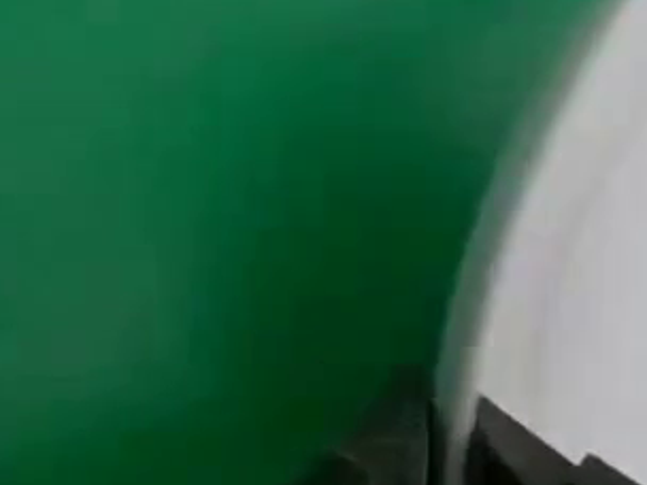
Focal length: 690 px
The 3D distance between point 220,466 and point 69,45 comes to 2.2 inches.
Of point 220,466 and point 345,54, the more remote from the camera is point 345,54.
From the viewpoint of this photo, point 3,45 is 3.3 inches away.
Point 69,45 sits 3.4 inches from the camera.
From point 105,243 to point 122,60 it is 1.0 inches.
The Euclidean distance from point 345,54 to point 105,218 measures 1.9 inches.
